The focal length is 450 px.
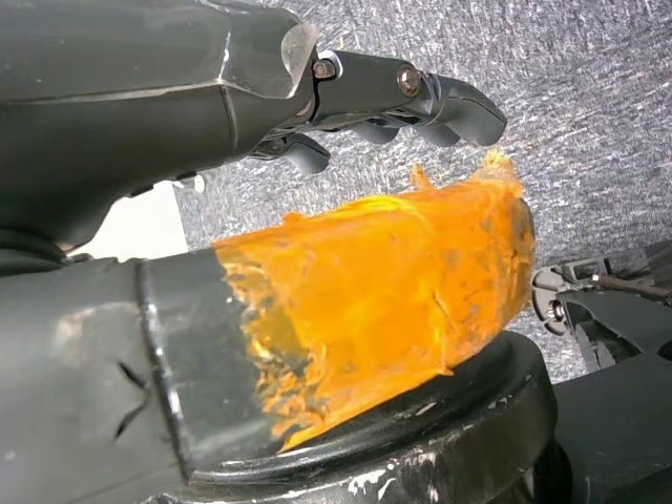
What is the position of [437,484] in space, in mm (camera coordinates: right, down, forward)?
(19, 43, 82)

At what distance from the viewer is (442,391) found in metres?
0.093

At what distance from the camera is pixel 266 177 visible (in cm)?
82.7

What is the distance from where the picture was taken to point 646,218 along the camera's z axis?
41.1 centimetres

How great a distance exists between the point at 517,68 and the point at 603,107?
0.333 ft

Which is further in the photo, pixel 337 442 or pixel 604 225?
pixel 604 225

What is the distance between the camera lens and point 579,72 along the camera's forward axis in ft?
1.409

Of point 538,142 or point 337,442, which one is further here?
point 538,142

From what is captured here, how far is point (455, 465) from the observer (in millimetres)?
83

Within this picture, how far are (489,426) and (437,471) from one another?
0.014m

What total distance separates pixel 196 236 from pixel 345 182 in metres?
0.490

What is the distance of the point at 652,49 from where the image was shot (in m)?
0.383

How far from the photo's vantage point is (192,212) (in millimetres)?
1039

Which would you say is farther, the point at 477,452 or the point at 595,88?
the point at 595,88

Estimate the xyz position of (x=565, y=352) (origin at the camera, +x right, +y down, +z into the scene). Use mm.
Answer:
(266, 117, 499)

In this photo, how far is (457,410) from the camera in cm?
9.0

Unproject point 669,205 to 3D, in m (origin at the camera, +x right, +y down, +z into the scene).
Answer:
(0.314, -0.044, 0.395)

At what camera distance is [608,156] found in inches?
16.75

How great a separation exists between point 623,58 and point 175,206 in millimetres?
942

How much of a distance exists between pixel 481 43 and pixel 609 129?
0.172 m

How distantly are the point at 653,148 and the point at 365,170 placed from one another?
36.2cm
